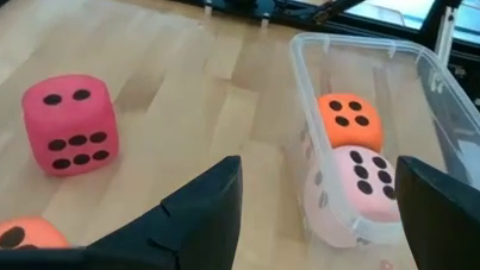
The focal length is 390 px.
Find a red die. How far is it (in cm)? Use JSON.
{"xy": [68, 112], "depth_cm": 39.4}
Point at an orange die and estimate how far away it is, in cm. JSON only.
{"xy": [29, 232], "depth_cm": 30.2}
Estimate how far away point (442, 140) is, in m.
0.47
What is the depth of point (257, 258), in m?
0.41
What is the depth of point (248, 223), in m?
0.43
